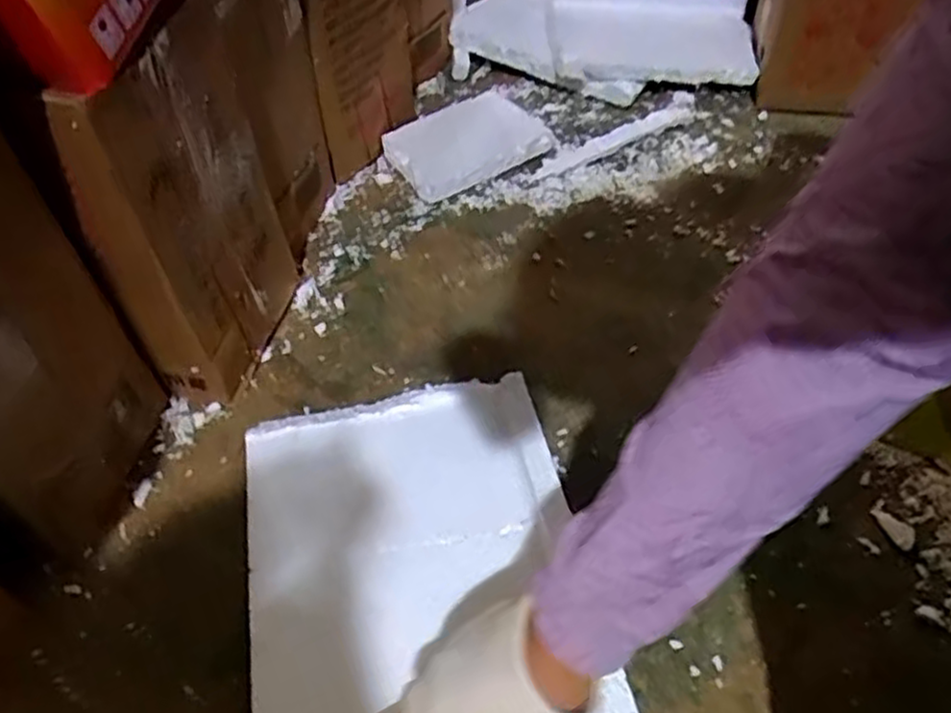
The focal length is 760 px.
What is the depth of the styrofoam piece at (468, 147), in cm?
91.0
